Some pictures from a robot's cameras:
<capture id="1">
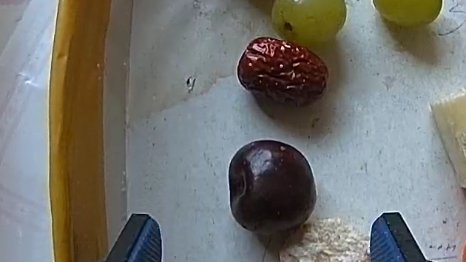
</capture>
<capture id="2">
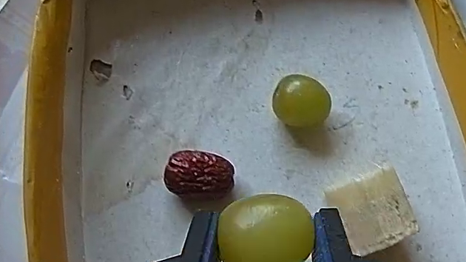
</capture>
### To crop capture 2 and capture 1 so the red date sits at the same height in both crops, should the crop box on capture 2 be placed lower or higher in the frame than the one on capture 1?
Lower

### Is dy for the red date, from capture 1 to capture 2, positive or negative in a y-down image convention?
Positive

